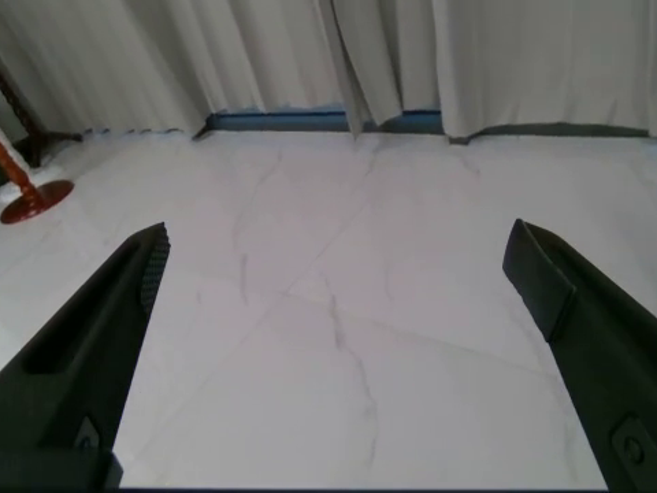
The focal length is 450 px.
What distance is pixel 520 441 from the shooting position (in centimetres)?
76.7

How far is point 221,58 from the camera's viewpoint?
6.872ft

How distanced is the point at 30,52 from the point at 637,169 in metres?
3.35

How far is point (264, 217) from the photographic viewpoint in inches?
61.21

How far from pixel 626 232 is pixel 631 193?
0.17 metres

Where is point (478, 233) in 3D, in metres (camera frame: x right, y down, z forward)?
(0.398, -0.034, 1.208)

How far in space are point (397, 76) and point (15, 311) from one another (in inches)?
63.94

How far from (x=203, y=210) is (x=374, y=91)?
0.79 meters

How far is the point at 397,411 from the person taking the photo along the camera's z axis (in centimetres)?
86.0

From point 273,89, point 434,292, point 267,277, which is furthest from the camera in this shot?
point 273,89

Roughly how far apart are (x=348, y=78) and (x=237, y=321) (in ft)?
3.16

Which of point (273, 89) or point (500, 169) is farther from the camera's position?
point (273, 89)

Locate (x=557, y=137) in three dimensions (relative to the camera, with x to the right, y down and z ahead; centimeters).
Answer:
(73.7, -35.1, 147.1)

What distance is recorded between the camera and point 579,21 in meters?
1.31

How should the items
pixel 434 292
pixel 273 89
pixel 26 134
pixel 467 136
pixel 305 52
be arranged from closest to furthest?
pixel 434 292 → pixel 467 136 → pixel 305 52 → pixel 273 89 → pixel 26 134

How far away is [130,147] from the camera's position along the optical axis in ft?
8.40

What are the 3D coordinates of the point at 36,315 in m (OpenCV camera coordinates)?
(-0.976, 0.232, 1.423)

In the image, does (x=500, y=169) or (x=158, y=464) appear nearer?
(x=158, y=464)

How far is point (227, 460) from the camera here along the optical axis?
85.0 cm

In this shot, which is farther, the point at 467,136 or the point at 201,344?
the point at 467,136

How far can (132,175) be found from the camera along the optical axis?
2199mm

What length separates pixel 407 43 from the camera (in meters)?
1.57

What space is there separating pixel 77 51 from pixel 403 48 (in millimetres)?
2038
